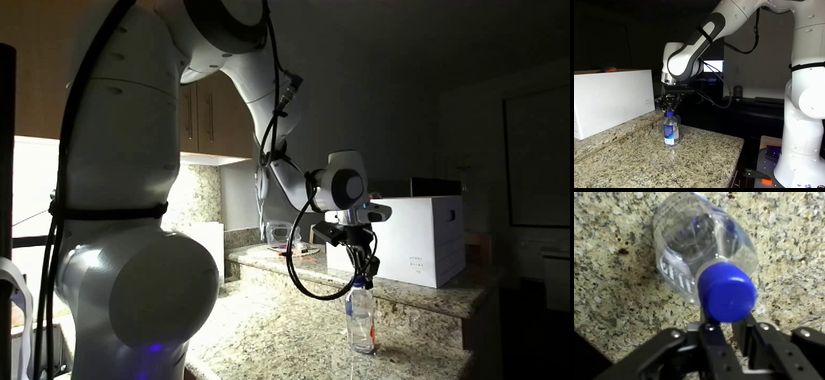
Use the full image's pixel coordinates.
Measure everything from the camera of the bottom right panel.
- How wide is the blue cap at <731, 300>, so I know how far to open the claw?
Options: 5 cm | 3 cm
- 3 cm
